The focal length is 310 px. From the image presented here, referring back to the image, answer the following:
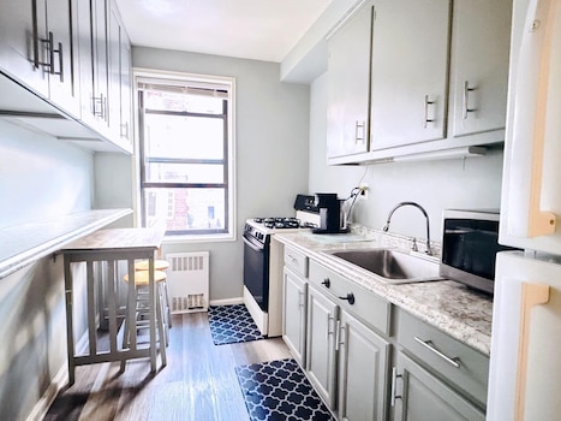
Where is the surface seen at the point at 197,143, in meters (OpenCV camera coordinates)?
(-0.92, -0.74, 3.39)

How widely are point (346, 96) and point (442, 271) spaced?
1.29 meters

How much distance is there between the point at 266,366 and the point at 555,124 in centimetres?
224

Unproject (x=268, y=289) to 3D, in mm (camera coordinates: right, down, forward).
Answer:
(-106, 656, 2561)

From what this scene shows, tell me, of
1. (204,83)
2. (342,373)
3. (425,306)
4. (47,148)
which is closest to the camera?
(425,306)

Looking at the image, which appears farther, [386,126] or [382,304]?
[386,126]

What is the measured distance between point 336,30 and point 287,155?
57.7 inches

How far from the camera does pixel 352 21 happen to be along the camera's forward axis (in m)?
1.99

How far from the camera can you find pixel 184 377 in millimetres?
2100

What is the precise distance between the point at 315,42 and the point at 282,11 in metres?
0.34

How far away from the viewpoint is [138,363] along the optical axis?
2.23 meters

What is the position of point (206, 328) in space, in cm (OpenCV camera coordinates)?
(-70, 110, 282)

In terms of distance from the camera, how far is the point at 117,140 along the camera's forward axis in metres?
2.14

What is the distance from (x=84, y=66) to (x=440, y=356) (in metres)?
1.99

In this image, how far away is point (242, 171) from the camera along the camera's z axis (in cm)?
333

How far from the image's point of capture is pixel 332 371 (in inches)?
65.8

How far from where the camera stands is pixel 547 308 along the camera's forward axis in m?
0.49

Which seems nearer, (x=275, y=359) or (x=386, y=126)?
(x=386, y=126)

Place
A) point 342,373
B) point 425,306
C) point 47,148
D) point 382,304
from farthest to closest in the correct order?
point 47,148 > point 342,373 > point 382,304 > point 425,306

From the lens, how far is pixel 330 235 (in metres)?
2.44

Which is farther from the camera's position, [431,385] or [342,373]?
[342,373]

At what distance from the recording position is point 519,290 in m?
0.51

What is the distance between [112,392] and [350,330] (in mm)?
1579
